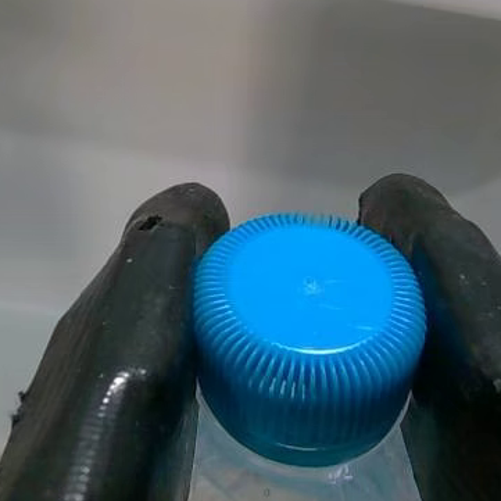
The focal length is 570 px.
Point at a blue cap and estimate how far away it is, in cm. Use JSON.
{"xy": [310, 315], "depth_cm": 6.6}
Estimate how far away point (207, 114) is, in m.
0.19
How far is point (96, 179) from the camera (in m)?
0.21
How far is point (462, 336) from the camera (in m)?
0.06
